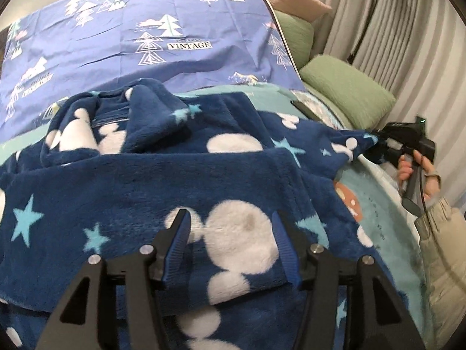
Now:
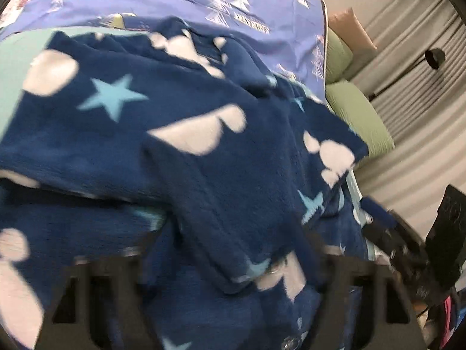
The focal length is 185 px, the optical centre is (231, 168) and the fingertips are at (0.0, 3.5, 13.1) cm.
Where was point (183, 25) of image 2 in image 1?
[85, 100]
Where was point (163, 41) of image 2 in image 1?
[58, 136]
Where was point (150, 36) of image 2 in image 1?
[46, 137]
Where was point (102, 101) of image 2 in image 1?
[20, 231]
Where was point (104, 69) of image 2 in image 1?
[17, 196]
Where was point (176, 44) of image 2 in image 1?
[67, 134]
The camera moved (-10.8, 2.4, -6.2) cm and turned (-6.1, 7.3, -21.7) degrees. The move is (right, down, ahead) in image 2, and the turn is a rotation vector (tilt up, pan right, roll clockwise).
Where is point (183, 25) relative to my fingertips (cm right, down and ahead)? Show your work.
Match in image 1: (85, 100)
Lens distortion: too large to triangulate
Depth ≈ 19.6 cm
Right of the camera ≈ -6.8 cm
Down from the camera ≈ -20.2 cm
From the fingertips = (right, down, depth) - fingertips = (-6.8, -20.2, 19.6) - (0.0, 3.5, 13.1) = (-6.8, -23.7, 6.5) cm
Between the fingers? no
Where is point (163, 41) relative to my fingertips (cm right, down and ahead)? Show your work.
Match in image 1: (58, 136)
Lens distortion: too large to triangulate
Depth ≈ 16.6 cm
Right of the camera ≈ -7.8 cm
Down from the camera ≈ -14.7 cm
From the fingertips = (right, down, depth) - fingertips = (-7.8, -14.7, 16.6) - (0.0, 3.5, 13.1) = (-7.8, -18.2, 3.5) cm
Between the fingers? no
